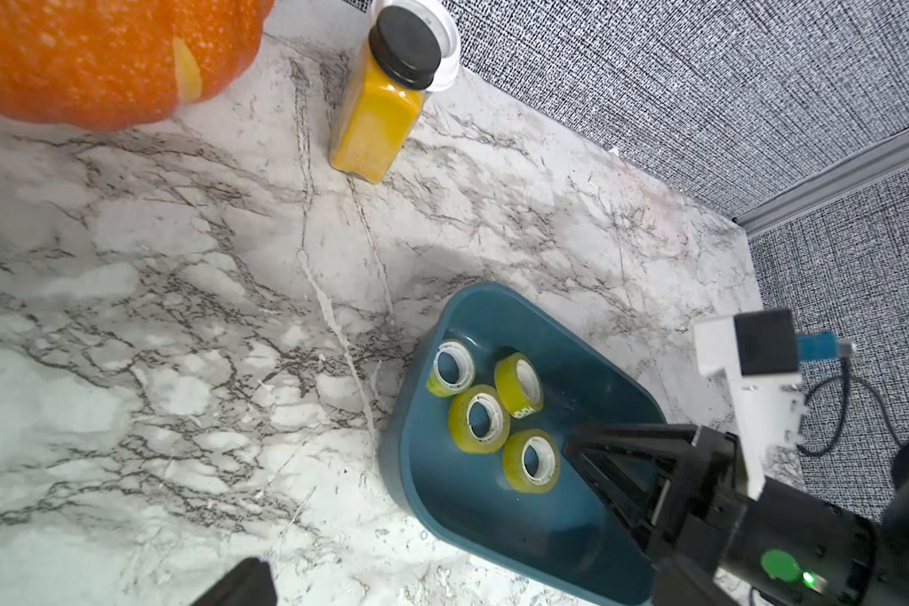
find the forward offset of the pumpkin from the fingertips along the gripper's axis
Around 13.7 cm
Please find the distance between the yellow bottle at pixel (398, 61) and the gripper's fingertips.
Around 24.6 cm
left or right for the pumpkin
Left
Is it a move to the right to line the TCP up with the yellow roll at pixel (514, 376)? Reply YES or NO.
YES
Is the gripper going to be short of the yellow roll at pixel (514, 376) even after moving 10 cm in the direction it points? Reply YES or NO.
YES
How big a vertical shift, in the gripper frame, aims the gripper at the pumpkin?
Up 11.3 cm
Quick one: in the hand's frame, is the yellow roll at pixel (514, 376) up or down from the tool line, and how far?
Down 7.5 cm
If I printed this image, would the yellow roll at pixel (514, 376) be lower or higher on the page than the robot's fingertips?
Higher
